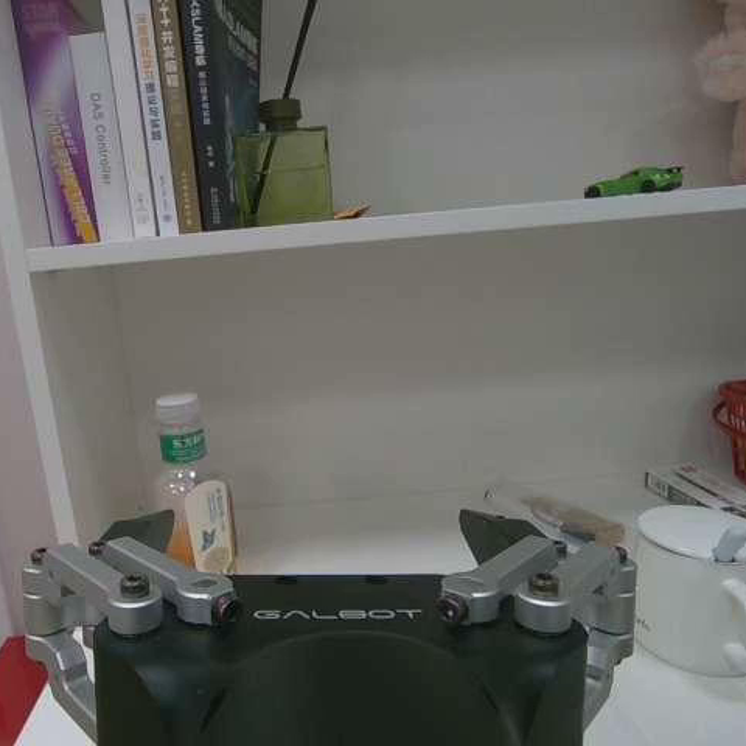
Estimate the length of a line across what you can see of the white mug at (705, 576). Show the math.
Physical span ≈ 12.1 cm
Endpoints: (705, 508), (705, 673)
Apparent span = 673 - 508 = 165 px
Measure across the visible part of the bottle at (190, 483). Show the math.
Physical span ≈ 6.2 cm
Endpoints: (154, 490), (221, 479)
Apparent span = sqrt((221 - 154)^2 + (490 - 479)^2) = 68 px
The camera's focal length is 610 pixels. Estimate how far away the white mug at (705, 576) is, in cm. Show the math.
Depth = focal length * physical span / apparent span = 610 * 12.1 / 165 = 44.7 cm
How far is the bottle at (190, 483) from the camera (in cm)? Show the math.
Depth = focal length * physical span / apparent span = 610 * 6.2 / 68 = 55.6 cm
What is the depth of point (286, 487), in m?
0.788
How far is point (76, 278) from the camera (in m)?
0.597
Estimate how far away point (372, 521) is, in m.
0.726
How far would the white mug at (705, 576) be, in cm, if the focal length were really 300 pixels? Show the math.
Depth = focal length * physical span / apparent span = 300 * 12.1 / 165 = 22.0 cm
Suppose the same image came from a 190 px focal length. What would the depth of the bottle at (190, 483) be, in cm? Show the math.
Depth = focal length * physical span / apparent span = 190 * 6.2 / 68 = 17.3 cm
